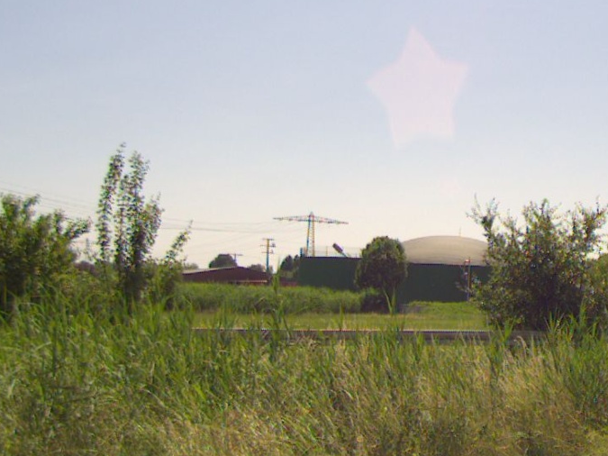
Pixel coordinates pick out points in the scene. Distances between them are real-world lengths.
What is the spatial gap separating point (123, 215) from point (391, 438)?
29.3 feet

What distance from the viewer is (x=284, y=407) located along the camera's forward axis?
393 inches

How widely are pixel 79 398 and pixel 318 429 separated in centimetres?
244

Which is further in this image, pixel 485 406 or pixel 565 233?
pixel 565 233

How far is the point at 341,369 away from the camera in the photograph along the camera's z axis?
939 centimetres

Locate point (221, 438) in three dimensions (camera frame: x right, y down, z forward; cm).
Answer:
(-77, 192, 846)

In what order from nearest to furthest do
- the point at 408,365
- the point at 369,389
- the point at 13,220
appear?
the point at 369,389 < the point at 408,365 < the point at 13,220

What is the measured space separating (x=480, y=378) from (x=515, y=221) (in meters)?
10.4

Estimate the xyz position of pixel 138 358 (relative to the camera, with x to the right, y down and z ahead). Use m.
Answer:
(-1.56, 1.21, 8.79)

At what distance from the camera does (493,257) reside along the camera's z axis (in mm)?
19830

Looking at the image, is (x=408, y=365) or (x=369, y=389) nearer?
(x=369, y=389)

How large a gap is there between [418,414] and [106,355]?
10.5ft

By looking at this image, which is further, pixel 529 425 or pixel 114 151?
pixel 114 151

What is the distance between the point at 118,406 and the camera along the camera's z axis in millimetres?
8708

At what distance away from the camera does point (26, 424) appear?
25.9 feet

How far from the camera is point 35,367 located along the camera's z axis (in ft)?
26.6

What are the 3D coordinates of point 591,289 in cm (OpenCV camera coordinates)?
(666, 133, 1987)

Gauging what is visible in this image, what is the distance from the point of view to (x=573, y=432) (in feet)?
31.1

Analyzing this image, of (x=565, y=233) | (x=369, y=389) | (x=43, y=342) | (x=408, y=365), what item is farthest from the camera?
(x=565, y=233)

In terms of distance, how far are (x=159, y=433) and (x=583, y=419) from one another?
16.7ft

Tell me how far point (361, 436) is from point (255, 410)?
3.81 feet

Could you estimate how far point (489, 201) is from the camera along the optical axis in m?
20.2

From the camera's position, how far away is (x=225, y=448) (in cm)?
868
